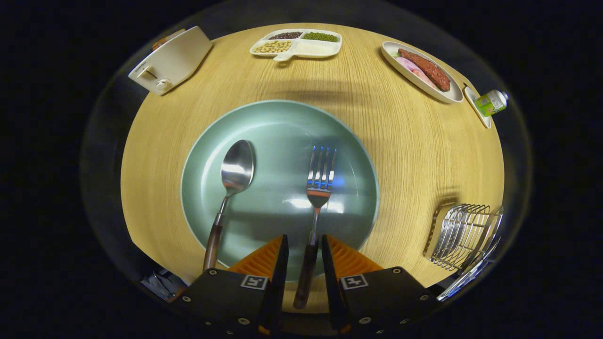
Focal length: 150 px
Let me know the depth of the pale green plate seen at <278, 125>. (in millimetres)
=> 158
How much distance separates the camera from the steel fork seen at <319, 183>? (in millimetres)
=> 154
How far apart are the steel fork seen at <319, 183> and the pale green plate seen at <278, 125> in real space, point to point? (in millimetres)
=> 84
how far away is pixel <423, 192> from the steel spoon seen at <235, 170>
(in millimetres)
=> 235
the depth at the steel spoon seen at <235, 170>? (in millimetres)
=> 154
Estimate the distance between the camera and pixel <423, 192>. (in millimetres)
=> 160
Between pixel <288, 110> and pixel <207, 92>, which is nearer the lens?
=> pixel <288, 110>
